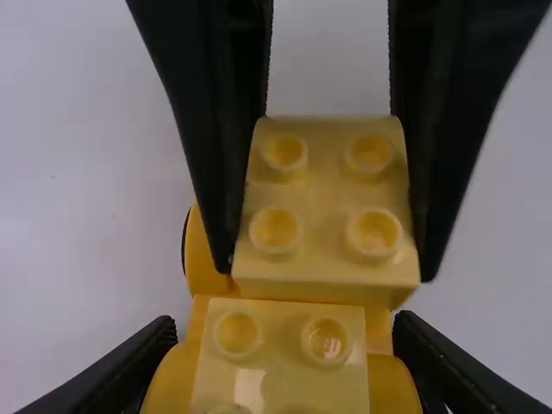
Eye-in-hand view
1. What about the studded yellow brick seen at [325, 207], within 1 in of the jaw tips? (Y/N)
N
